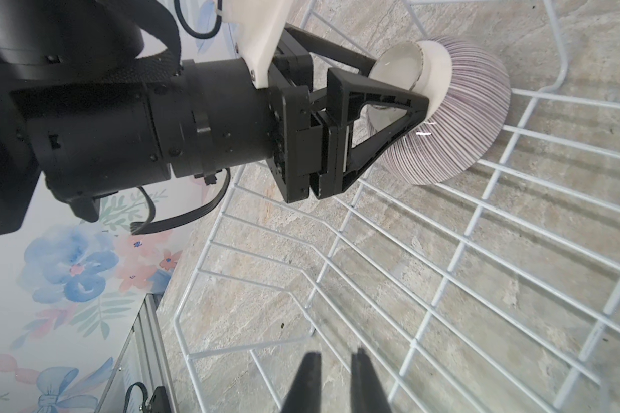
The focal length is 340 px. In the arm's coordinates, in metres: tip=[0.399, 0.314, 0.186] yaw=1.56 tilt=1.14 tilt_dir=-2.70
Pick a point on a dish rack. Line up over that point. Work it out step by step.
Dish rack: at (512, 395)
Where the gripper would land: (524, 368)
Offset right in the image ~ -0.010 m
Offset up in the image ~ -0.013 m
Image right, in the arm's axes = (cos(yaw), sin(yaw)) = (cos(1.56), sin(1.56)) = (0.011, 1.000)
Image up, in the arm's axes = (-sin(yaw), cos(yaw)) = (-1.000, 0.011)
Move = offset right * image right + offset up * image up = -0.010 * (0.011, 1.000) + (-0.013) * (-1.000, 0.011) = (0.013, -0.010) m
New position = tip + move = (0.399, 0.314) + (0.013, -0.010) = (0.412, 0.304) m
Length of the move = sqrt(0.013**2 + (-0.010)**2) = 0.016 m
Lined up already (within 0.02 m)? 0.016 < 0.02, so yes
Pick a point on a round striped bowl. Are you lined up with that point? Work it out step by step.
Round striped bowl: at (449, 142)
Where the gripper would land: (524, 368)
Offset right in the image ~ 0.002 m
Offset up in the image ~ 0.124 m
Image right, in the arm's axes = (cos(yaw), sin(yaw)) = (cos(1.56), sin(1.56)) = (0.011, 1.000)
Image up, in the arm's axes = (-sin(yaw), cos(yaw)) = (-1.000, 0.011)
Move = offset right * image right + offset up * image up = 0.002 * (0.011, 1.000) + 0.124 * (-1.000, 0.011) = (-0.124, 0.003) m
New position = tip + move = (0.399, 0.314) + (-0.124, 0.003) = (0.275, 0.317) m
Length of the move = sqrt((-0.124)**2 + 0.003**2) = 0.124 m
Lined up (within 0.02 m)? 0.124 >= 0.02, so no
